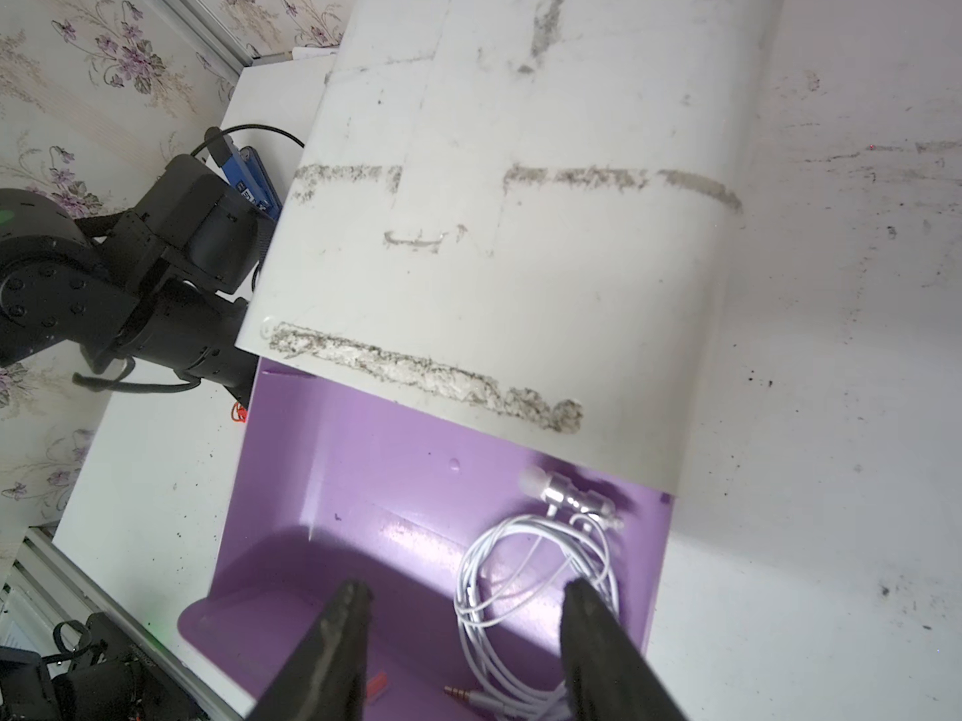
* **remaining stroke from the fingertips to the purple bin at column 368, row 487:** 123mm
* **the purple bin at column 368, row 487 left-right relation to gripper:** left
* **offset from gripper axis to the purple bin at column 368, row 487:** left 49mm; down 84mm
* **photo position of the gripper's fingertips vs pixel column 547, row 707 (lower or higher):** higher
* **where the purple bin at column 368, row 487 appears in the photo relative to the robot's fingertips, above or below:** above
